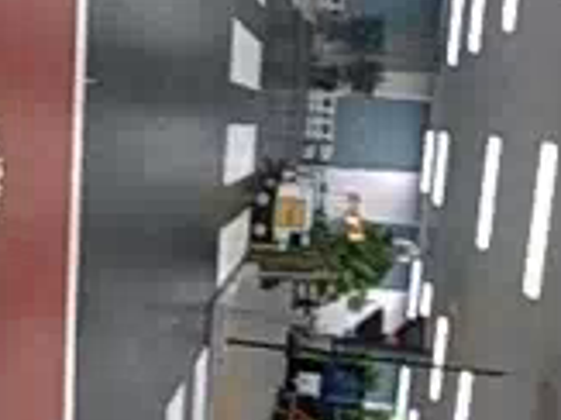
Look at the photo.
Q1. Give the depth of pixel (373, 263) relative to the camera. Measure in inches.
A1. approximately 369.4 in

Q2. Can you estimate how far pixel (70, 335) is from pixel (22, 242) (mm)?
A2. approximately 682 mm

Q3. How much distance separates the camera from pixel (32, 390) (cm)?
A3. approximately 288.7 cm

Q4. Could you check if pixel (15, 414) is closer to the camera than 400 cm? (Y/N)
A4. Y

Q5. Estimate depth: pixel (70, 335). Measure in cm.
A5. approximately 324.2 cm

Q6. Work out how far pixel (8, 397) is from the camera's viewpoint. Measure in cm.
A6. approximately 268.6 cm

